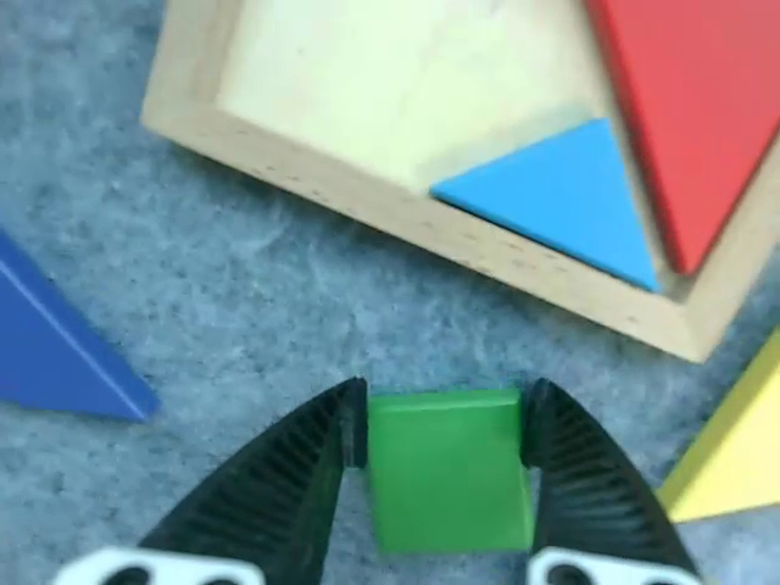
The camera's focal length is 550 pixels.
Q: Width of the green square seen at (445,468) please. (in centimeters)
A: 3.3 cm.
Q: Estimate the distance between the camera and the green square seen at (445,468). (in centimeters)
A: 11.5 cm.
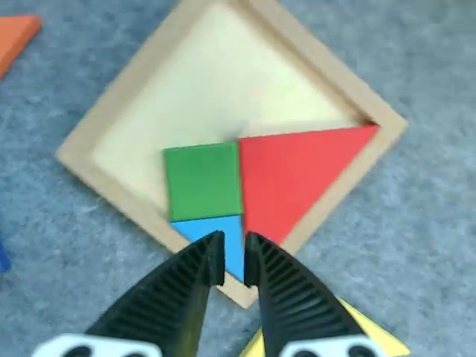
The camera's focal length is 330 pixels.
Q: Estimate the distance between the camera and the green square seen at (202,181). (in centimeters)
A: 15.8 cm.
